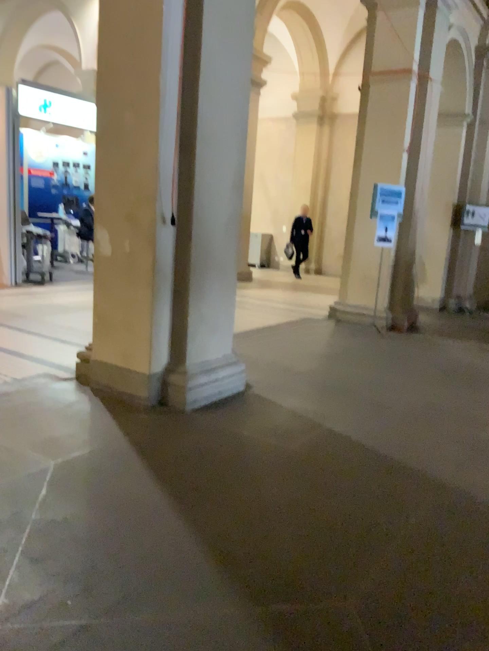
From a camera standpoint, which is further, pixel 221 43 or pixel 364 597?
pixel 221 43

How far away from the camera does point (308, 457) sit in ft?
9.80

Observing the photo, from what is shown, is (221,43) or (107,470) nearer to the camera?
(107,470)

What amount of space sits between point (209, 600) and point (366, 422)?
80.7 inches

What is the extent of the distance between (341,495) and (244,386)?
5.54 ft

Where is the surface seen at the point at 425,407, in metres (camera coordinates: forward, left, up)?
(4.06, -1.34, -0.62)

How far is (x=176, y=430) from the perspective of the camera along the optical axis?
3.27m

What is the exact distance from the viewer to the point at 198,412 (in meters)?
3.62

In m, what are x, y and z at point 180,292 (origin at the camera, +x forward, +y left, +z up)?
(3.60, 0.43, 0.21)

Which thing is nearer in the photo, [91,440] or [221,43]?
[91,440]

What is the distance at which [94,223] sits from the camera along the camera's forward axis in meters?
3.74

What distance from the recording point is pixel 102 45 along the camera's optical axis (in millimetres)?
3473

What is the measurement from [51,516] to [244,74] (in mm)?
3006

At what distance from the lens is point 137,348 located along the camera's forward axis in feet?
11.8

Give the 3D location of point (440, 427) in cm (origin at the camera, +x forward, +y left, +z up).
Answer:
(365, -130, -69)

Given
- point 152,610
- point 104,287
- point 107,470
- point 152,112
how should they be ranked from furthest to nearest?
1. point 104,287
2. point 152,112
3. point 107,470
4. point 152,610

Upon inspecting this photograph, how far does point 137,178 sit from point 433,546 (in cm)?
266

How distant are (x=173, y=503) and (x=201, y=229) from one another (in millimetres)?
1881

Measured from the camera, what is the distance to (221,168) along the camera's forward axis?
143 inches

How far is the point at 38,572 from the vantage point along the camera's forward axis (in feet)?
6.26

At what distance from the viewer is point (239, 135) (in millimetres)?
3660

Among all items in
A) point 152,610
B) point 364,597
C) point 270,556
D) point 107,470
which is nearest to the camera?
point 152,610

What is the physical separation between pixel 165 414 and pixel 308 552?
5.29ft
